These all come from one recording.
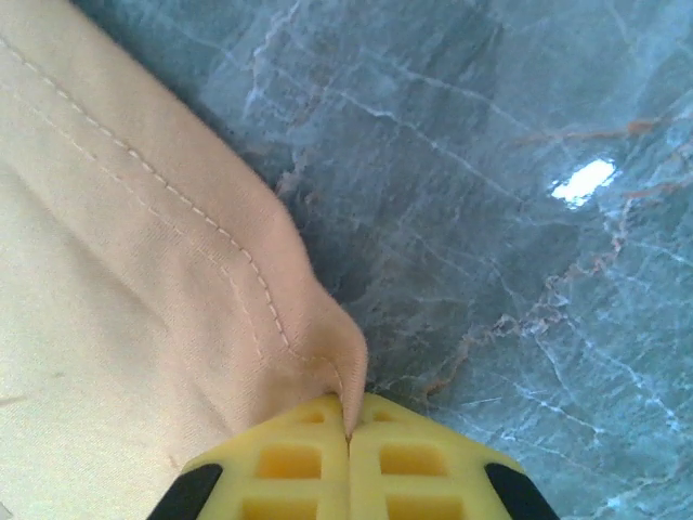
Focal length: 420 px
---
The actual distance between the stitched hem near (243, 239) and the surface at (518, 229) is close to 0.05 metres.
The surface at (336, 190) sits 0.08 metres from the camera.
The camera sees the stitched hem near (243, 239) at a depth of 0.08 metres.
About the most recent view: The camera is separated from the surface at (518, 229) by 0.07 metres.
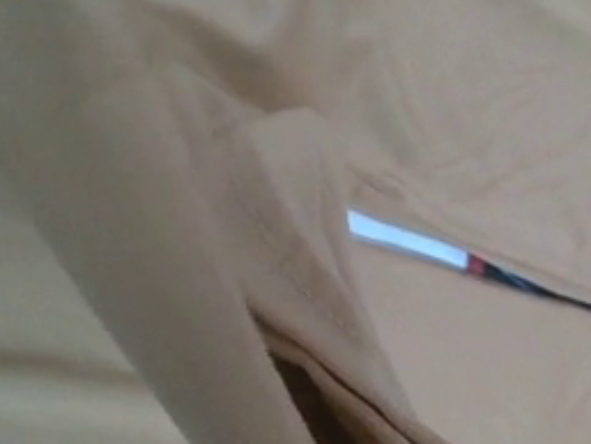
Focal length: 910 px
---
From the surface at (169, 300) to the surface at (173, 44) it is 0.08 metres.
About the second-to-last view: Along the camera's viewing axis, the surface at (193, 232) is 0.08 metres out.
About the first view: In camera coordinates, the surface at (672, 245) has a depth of 0.07 metres.
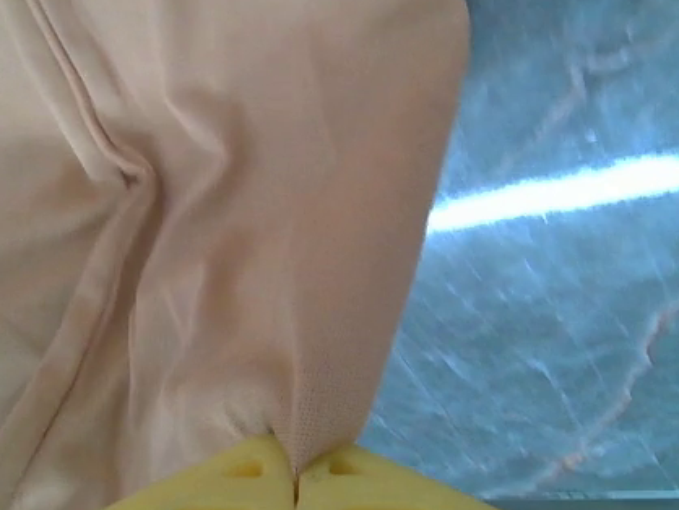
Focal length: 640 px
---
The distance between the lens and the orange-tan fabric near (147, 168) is 0.19 metres.
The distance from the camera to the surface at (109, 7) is 0.17 metres.
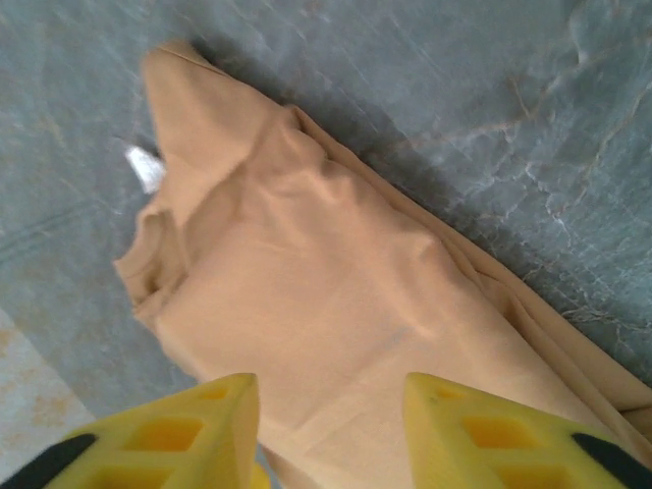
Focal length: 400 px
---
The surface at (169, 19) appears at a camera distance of 0.16 metres.
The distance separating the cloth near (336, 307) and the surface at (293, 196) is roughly 0.04 metres.
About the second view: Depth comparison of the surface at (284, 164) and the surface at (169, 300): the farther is the surface at (284, 164).
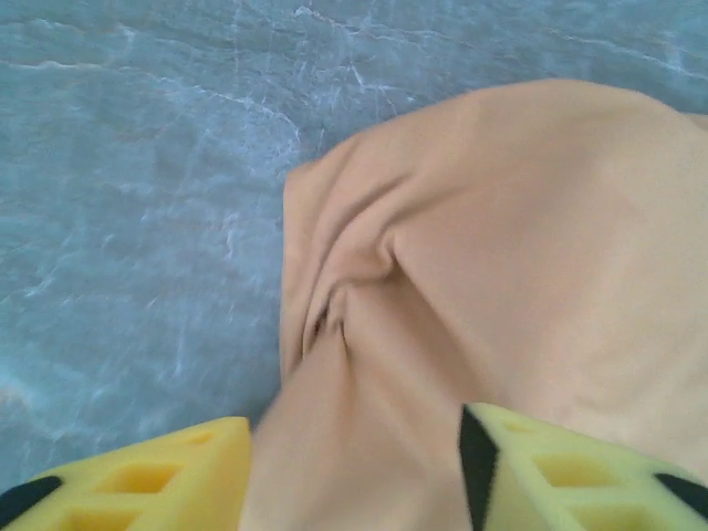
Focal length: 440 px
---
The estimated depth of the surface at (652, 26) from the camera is 0.22 metres.
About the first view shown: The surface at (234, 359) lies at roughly 0.09 metres from the camera.
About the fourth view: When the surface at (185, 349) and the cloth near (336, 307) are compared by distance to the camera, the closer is the cloth near (336, 307).
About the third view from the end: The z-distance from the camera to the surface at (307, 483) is 0.08 metres.
